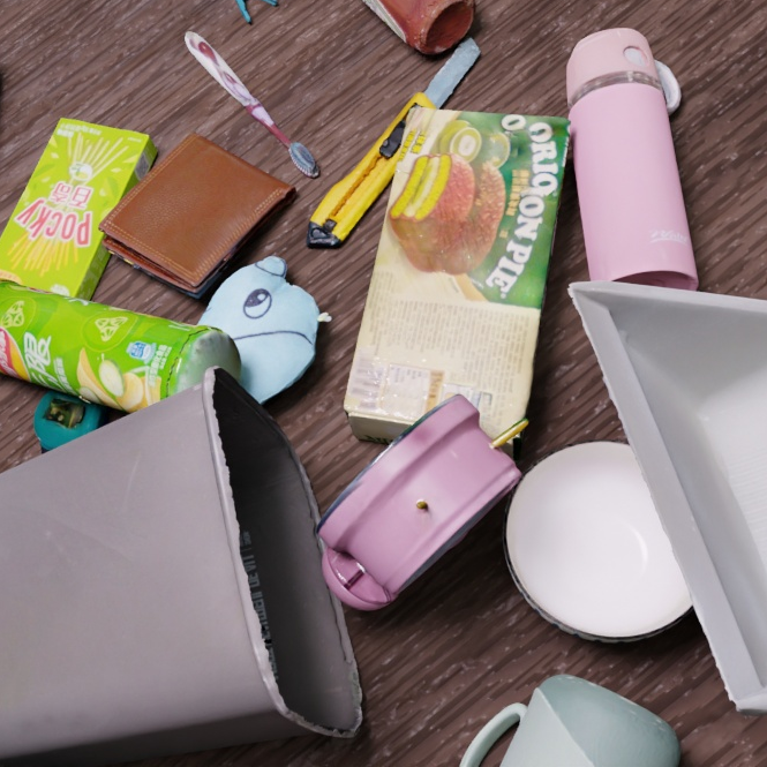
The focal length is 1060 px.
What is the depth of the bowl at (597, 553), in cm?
63.2
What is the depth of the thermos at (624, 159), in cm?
72.9
